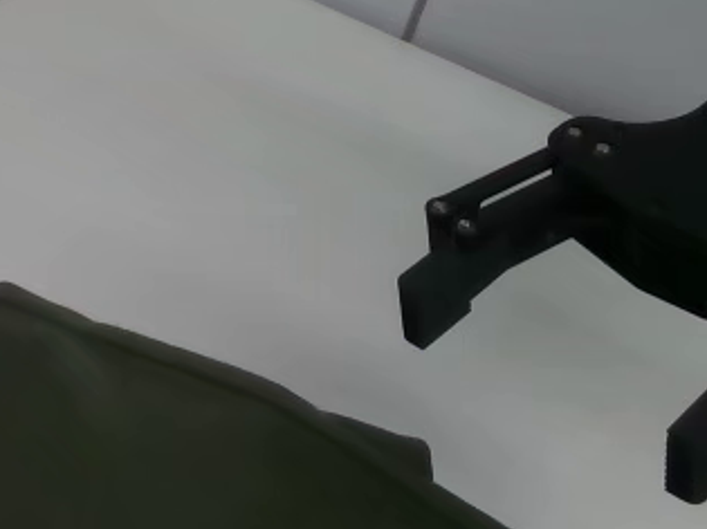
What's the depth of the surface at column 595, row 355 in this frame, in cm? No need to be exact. 59cm
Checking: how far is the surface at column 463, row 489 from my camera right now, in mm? 489mm
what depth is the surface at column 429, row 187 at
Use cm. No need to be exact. 66cm
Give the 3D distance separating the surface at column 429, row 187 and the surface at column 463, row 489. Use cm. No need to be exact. 21cm
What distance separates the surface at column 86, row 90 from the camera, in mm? 628mm
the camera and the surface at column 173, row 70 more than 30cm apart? Yes
